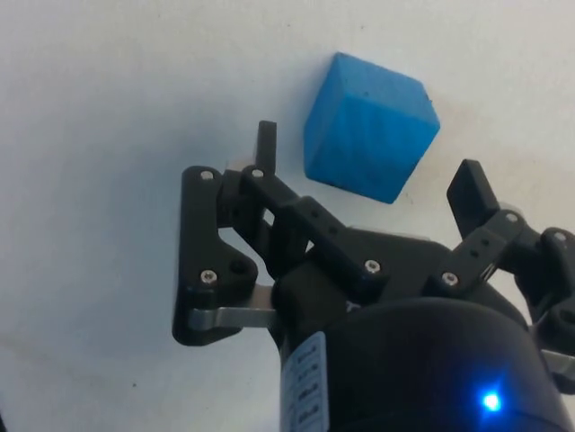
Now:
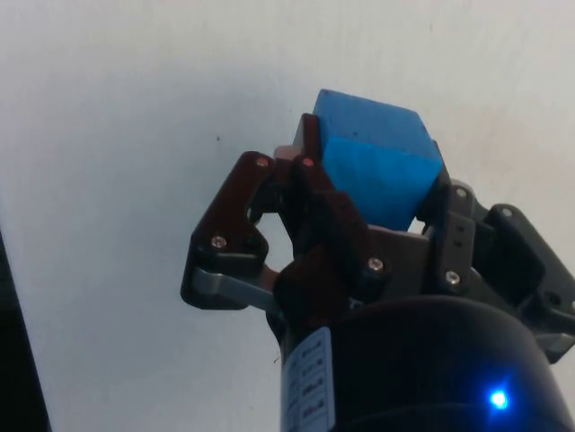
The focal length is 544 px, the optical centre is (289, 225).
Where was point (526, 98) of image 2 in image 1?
out of view
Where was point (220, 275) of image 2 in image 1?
moved
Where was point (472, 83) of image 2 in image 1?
out of view
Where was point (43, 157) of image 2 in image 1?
out of view
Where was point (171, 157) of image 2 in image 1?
out of view
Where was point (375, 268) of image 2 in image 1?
moved
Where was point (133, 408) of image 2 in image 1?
[88, 278]
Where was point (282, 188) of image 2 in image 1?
moved
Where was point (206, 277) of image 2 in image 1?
moved
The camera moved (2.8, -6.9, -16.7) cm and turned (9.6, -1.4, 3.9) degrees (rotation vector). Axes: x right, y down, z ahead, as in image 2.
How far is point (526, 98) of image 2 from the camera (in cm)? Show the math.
Same point in image 1: out of view, so can't triangulate
Depth by eye ≈ 38.9 cm
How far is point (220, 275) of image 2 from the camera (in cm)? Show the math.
Same point in image 1: it moved, so can't triangulate
Depth by eye ≈ 15.3 cm
